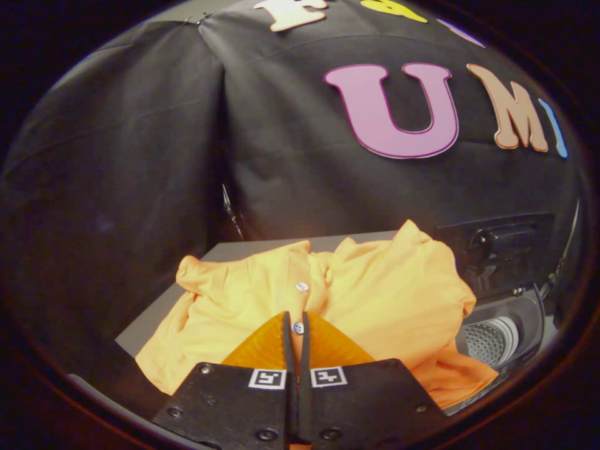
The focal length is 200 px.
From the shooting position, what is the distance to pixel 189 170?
1.187 ft

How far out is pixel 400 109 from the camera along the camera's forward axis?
0.348m

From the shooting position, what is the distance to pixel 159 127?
0.902ft

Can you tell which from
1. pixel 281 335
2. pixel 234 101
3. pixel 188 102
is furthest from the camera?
pixel 234 101

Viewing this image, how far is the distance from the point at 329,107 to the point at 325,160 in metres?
0.154

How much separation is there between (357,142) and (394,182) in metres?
0.139

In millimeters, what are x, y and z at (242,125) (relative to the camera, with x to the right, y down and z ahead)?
(-148, -299, 464)

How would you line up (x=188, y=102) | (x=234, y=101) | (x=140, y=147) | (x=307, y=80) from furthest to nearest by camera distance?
(x=234, y=101)
(x=307, y=80)
(x=188, y=102)
(x=140, y=147)

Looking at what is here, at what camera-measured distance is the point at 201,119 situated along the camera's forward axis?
14.09 inches

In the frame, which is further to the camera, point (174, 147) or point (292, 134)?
point (292, 134)

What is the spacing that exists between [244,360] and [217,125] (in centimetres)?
51.3

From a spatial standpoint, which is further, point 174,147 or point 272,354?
point 174,147

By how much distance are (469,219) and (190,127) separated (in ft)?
2.372

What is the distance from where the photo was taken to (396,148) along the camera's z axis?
0.402 metres

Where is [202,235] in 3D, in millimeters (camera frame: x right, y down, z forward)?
(-212, 25, 408)

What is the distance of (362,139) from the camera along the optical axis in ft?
1.372

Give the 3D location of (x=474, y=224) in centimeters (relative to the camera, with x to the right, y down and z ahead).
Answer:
(27.5, -0.6, 23.5)

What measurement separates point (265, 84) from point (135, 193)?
0.417 m

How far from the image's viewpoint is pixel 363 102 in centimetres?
36.8

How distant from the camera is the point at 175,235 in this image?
339 mm

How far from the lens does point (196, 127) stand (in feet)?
1.158

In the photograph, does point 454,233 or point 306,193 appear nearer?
point 454,233

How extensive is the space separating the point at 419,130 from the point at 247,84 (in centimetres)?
44.2
